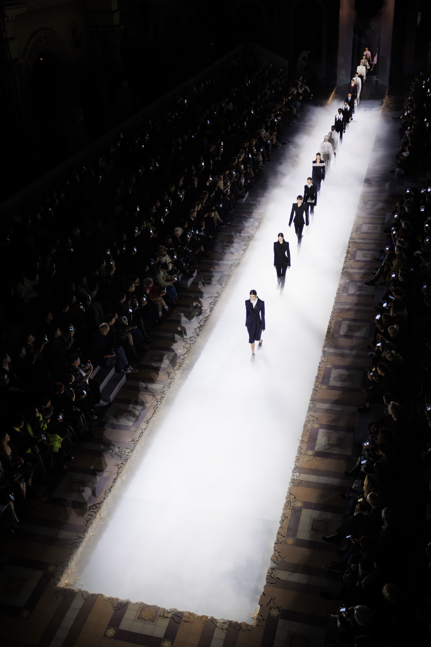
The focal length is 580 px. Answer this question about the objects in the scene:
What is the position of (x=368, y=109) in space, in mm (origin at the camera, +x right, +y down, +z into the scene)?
(6885, -9634, 26156)

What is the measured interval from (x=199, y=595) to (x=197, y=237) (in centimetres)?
884

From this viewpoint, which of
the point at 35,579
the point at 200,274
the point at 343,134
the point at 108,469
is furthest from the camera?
the point at 343,134

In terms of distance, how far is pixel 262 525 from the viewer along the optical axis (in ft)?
25.1

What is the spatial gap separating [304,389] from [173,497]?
302 centimetres

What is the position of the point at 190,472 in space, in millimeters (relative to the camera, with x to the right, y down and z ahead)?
(-368, 2172, 8484)

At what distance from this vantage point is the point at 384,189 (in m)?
17.5

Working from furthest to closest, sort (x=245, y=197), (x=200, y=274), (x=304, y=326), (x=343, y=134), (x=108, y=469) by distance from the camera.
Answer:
1. (x=343, y=134)
2. (x=245, y=197)
3. (x=200, y=274)
4. (x=304, y=326)
5. (x=108, y=469)

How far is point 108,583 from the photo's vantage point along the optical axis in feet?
23.4

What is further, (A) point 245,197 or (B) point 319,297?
(A) point 245,197

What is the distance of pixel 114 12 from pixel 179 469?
1642cm

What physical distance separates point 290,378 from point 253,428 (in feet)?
4.68

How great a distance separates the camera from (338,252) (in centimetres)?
1418

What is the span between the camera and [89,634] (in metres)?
6.62

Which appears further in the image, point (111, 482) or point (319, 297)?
point (319, 297)

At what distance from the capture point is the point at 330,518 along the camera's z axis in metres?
7.61

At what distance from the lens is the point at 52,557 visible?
745cm

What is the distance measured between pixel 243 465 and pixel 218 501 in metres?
0.73

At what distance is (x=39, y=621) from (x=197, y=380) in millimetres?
4636

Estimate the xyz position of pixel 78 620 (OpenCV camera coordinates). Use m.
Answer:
(-1.59, 3.45, 6.76)

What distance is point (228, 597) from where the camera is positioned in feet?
22.5

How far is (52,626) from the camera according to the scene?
6.71 metres

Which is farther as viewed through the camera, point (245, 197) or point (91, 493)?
point (245, 197)
